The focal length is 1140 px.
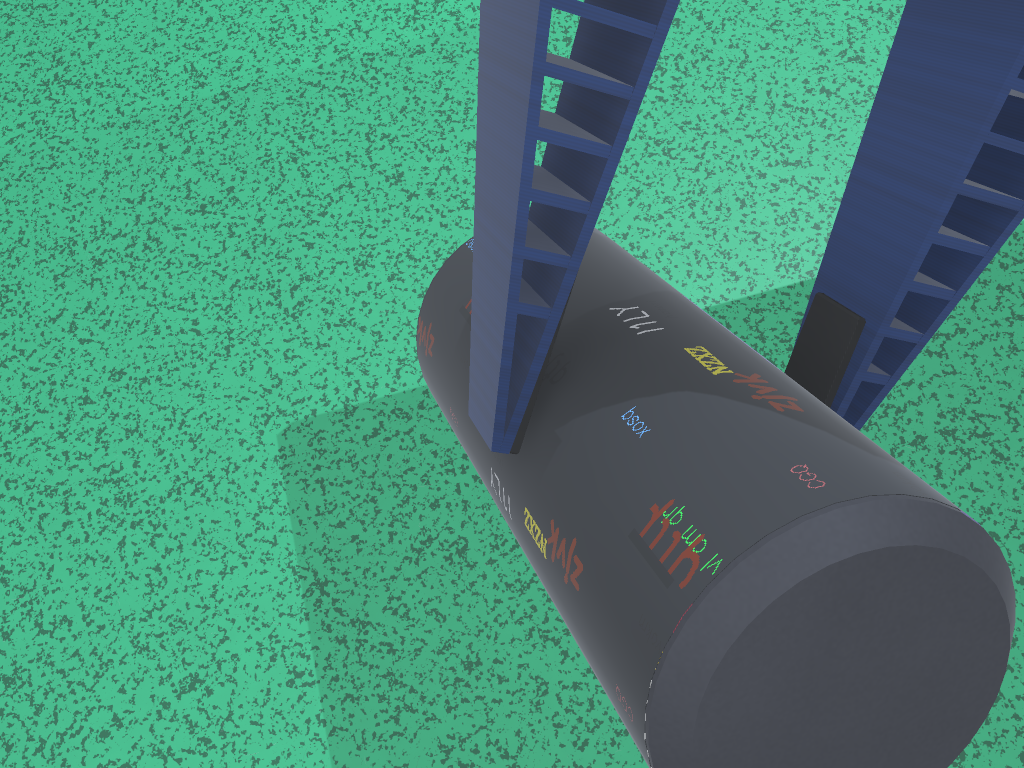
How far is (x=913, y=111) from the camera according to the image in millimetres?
192

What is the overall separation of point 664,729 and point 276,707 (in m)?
1.17

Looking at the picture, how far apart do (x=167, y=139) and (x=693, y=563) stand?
160.1cm

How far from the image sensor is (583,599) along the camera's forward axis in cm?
15.7

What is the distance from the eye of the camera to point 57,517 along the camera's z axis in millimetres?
1365

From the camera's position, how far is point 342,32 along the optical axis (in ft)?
5.46

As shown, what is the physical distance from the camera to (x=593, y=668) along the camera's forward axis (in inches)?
6.30

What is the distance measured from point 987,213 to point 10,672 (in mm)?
1318

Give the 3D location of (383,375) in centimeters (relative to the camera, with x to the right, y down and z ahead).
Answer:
(-15.8, -1.0, 140.1)

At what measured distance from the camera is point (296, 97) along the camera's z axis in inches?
63.70

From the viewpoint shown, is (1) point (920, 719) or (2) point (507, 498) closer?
(1) point (920, 719)

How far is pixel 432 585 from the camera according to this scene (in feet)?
4.18

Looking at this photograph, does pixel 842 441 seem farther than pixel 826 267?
No

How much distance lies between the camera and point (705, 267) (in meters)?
1.42

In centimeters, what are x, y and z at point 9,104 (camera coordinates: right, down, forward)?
(-74.0, -41.2, 167.5)

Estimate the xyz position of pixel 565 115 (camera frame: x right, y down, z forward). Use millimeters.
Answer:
(8, -42, 179)

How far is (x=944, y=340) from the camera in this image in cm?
133.6

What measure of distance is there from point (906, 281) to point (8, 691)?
1.31 meters

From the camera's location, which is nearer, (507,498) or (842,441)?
(842,441)

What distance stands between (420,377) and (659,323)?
1.22 metres

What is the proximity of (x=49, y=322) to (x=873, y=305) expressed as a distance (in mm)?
1463
